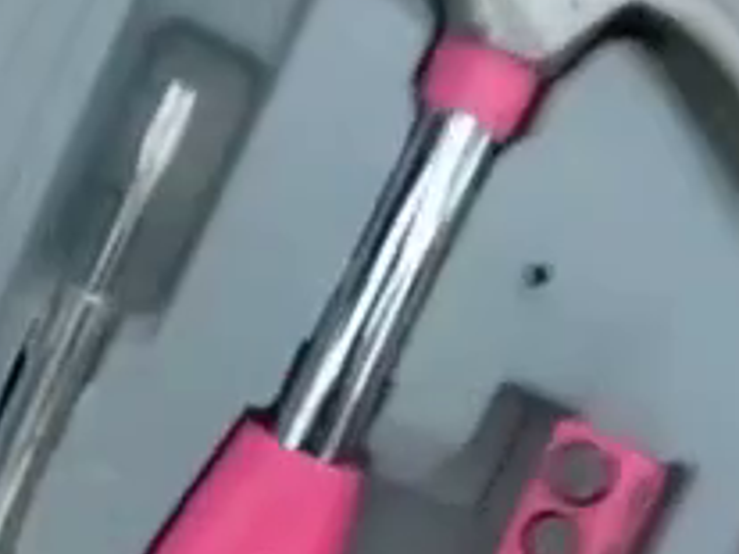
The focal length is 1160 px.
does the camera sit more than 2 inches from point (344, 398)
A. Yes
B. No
A
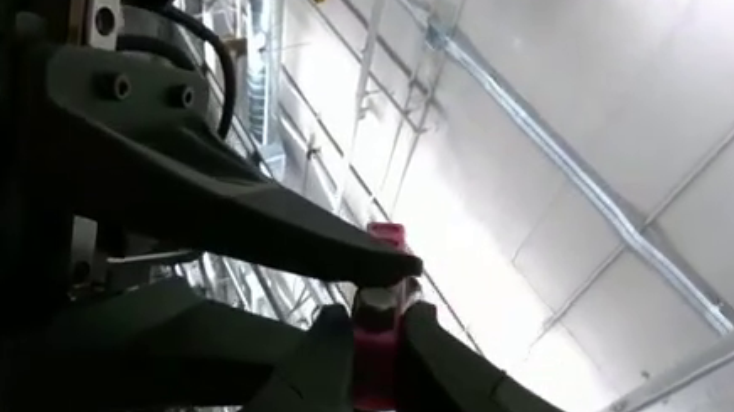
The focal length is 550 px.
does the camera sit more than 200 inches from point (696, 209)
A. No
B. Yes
A
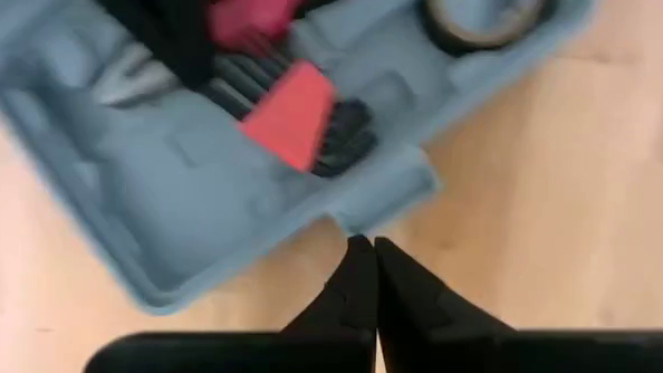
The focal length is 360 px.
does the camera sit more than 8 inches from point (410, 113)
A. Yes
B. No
B
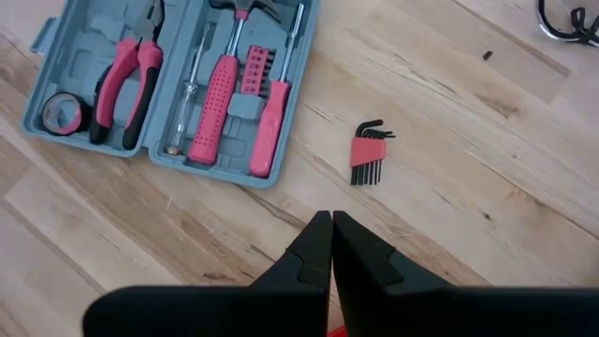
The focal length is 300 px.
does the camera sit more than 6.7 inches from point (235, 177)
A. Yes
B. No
A
